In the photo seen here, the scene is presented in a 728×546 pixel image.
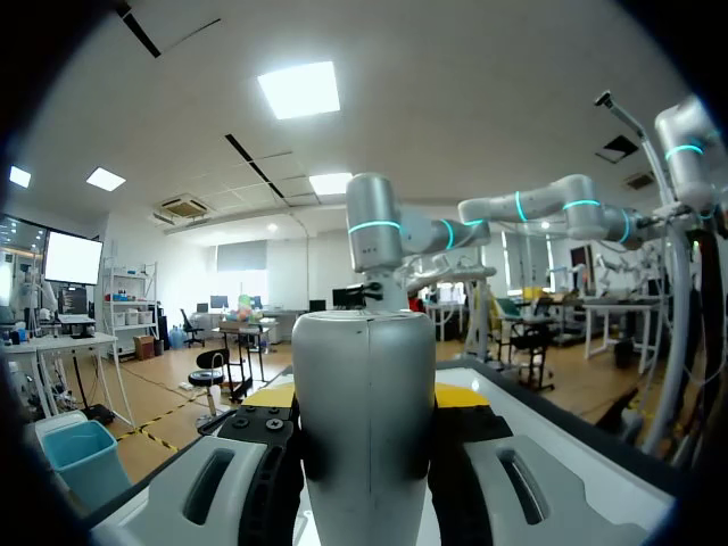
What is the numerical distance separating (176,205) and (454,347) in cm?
517.8

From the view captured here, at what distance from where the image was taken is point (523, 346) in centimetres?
207.3

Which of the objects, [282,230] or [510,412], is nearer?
[510,412]

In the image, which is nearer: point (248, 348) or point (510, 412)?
point (510, 412)

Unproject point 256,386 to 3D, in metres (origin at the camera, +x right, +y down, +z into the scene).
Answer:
(-1.250, 1.160, 2.279)

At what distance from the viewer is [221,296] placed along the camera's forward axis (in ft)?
15.461

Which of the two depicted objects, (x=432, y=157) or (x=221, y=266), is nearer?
(x=432, y=157)

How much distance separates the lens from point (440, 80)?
4.445ft

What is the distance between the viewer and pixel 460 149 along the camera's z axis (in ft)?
7.842

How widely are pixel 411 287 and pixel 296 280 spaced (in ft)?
12.025

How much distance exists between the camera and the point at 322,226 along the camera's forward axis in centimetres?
486.0

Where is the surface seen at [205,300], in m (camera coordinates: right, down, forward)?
(-3.963, 0.469, 4.837)

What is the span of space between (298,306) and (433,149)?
151.18 inches

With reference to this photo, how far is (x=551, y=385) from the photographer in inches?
68.01

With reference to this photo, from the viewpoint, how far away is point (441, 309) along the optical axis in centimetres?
428.4

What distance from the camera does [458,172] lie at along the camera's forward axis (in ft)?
9.592

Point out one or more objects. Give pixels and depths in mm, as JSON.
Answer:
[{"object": "inspection probe", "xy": [364, 398], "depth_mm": 68}]

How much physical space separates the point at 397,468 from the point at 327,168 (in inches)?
125.95
